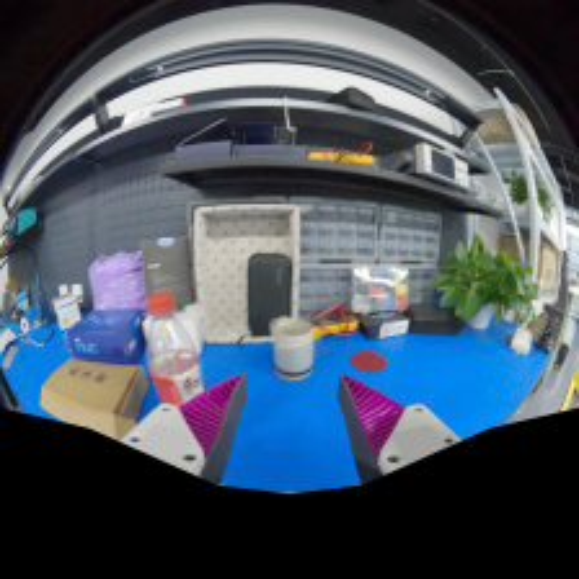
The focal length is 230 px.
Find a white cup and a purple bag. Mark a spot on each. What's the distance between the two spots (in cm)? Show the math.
White cup: pixel (293, 337), depth ≈ 41.1 cm
Purple bag: pixel (117, 283), depth ≈ 50.2 cm
Offset across the image ≈ 51.0 cm
Depth offset = 50.2 - 41.1 = 9.1 cm
Straight-line distance = sqrt(offset across the image^2 + depth offset^2) = sqrt(51.0^2 + 9.1^2) = 51.8 cm
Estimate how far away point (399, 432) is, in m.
0.07
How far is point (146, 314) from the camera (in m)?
0.55
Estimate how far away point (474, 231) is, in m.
0.86
